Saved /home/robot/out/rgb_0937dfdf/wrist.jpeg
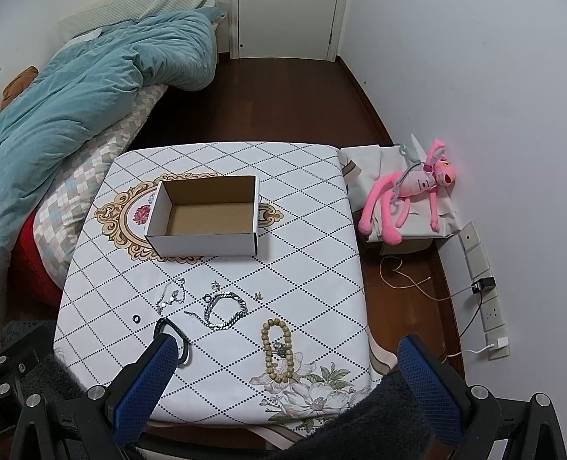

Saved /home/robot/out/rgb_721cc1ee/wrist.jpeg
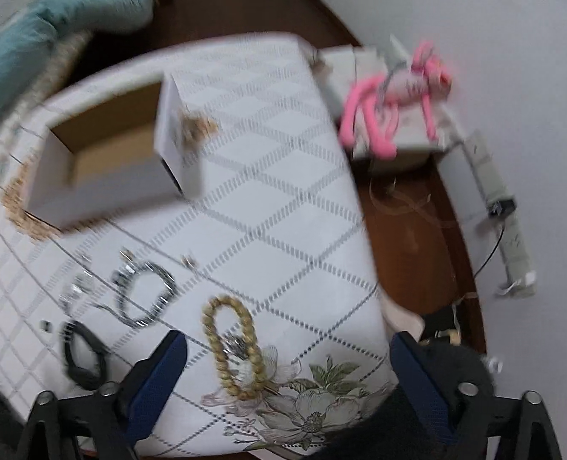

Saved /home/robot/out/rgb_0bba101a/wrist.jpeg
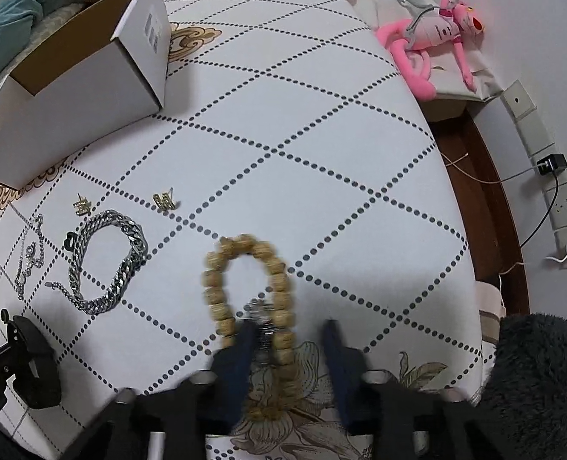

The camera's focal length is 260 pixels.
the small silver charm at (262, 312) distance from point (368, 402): 7.1 cm
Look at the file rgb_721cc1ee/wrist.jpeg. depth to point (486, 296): 56.8 cm
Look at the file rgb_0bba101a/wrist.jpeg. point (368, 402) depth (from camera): 6.6 cm
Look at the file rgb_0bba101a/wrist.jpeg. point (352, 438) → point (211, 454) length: 8.2 cm
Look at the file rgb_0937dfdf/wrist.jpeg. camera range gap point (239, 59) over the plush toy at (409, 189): 112.4 cm
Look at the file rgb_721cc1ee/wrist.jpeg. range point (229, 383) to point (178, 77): 40.8 cm
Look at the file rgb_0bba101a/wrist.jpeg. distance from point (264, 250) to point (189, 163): 6.9 cm
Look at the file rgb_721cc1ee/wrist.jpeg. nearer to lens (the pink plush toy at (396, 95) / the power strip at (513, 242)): The power strip
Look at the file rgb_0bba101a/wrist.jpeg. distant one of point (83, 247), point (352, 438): Point (83, 247)
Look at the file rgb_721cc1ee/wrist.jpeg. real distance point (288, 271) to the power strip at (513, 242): 58.9 cm
